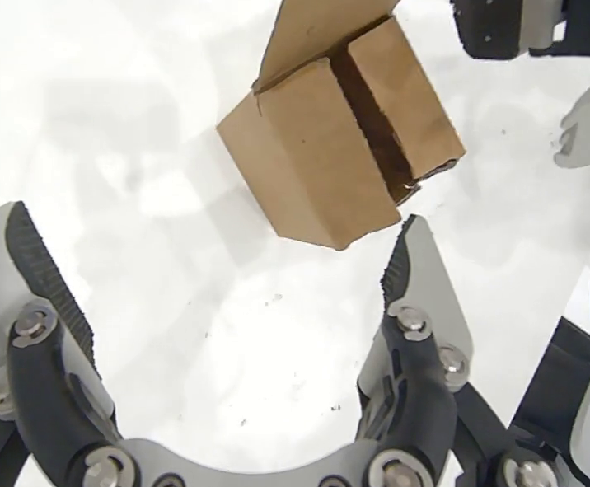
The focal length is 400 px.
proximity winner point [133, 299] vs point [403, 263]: point [403, 263]
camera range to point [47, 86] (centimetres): 19.5
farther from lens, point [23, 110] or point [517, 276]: point [517, 276]
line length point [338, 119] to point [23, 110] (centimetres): 16.8
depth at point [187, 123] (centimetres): 22.6
